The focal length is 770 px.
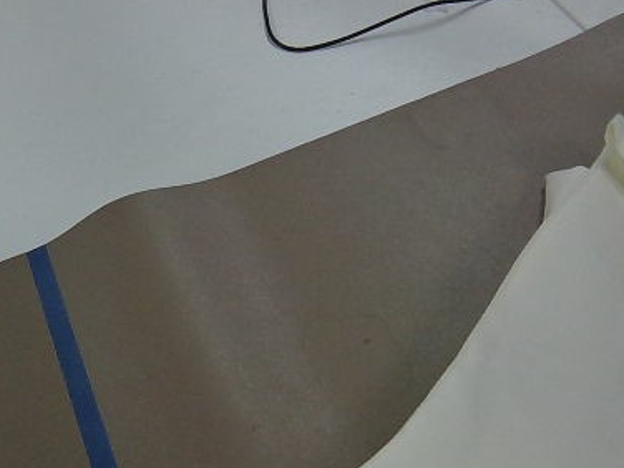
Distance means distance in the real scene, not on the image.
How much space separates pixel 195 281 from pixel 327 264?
0.202 ft

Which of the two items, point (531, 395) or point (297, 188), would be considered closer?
point (531, 395)

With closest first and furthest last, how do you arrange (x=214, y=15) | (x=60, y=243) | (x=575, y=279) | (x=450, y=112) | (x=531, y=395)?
(x=531, y=395) → (x=575, y=279) → (x=60, y=243) → (x=450, y=112) → (x=214, y=15)

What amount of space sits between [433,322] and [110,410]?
0.468 feet

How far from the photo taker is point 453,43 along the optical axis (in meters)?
0.598

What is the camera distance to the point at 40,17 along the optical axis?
25.49 inches

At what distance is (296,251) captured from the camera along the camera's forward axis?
0.360 meters

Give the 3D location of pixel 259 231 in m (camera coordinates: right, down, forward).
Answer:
(-0.025, -0.001, 0.367)

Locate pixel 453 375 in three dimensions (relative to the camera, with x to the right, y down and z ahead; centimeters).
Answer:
(5.6, 5.7, 31.1)

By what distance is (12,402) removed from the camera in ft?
1.045

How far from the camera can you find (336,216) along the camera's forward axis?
1.218 feet

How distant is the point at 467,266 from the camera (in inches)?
13.86

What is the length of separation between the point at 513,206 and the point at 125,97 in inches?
12.99

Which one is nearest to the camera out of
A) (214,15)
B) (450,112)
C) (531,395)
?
(531,395)

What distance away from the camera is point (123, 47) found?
0.618 metres

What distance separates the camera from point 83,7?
65.2 cm

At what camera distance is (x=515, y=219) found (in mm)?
367

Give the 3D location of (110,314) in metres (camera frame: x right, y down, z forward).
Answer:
(-0.092, 0.036, 0.343)

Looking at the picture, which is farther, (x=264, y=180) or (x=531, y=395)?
(x=264, y=180)

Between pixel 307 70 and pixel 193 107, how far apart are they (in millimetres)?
90

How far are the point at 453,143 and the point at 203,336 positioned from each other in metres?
0.159

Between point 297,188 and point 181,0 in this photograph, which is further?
point 181,0

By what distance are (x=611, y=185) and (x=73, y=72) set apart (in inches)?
16.37
